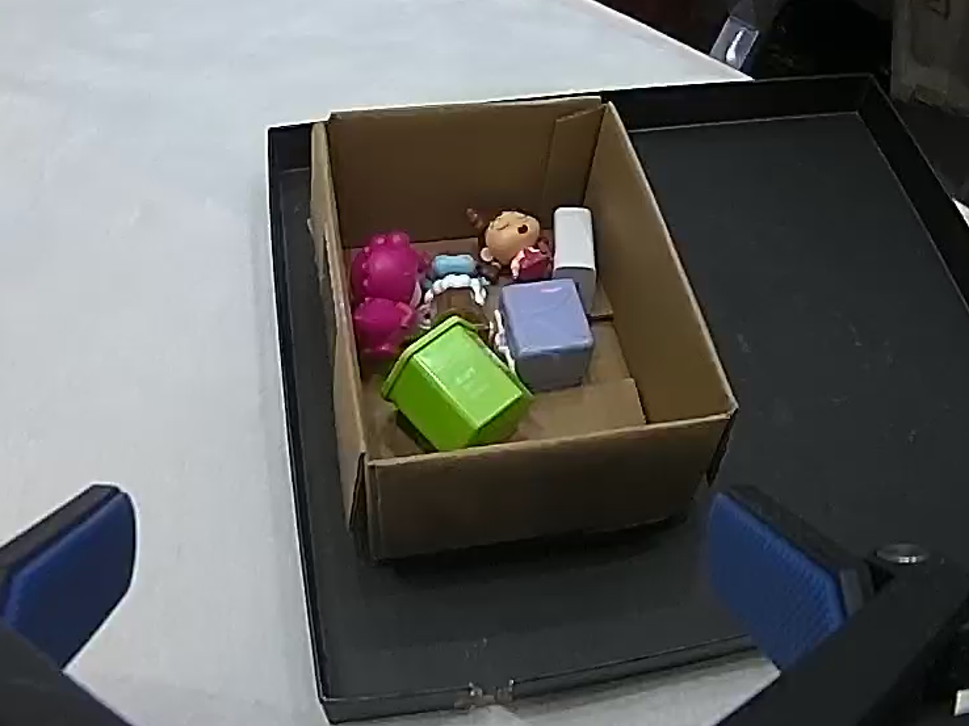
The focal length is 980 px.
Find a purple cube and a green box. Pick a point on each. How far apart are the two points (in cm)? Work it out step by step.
Purple cube: at (549, 334), depth: about 45.9 cm
Green box: at (447, 382), depth: about 42.6 cm
Offset in the image plane: about 5.3 cm
Depth offset = 45.9 - 42.6 = 3.3 cm
Distance = sqrt(offset in the image plane^2 + depth offset^2) = sqrt(5.3^2 + 3.3^2) = 6.2 cm
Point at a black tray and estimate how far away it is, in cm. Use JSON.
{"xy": [898, 399], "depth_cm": 48.5}
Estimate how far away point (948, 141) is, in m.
1.047
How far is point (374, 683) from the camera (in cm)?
39.1
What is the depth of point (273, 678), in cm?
39.1
